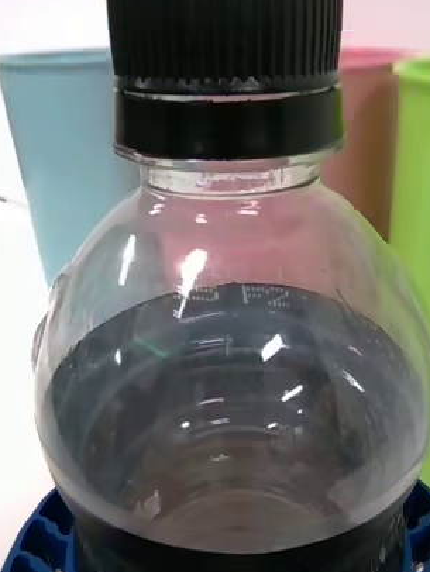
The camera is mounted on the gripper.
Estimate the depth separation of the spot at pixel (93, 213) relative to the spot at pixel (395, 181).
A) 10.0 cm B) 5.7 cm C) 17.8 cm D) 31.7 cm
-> C
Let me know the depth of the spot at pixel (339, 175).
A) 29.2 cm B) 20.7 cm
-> A
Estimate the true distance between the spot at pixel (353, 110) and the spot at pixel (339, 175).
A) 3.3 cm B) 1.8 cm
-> A
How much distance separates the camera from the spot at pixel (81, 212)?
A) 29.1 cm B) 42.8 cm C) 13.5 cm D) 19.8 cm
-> B
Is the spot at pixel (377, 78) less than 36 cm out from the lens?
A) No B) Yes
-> B
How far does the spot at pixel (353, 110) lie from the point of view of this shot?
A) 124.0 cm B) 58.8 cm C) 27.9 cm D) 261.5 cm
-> C
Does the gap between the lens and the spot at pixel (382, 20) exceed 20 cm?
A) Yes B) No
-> A
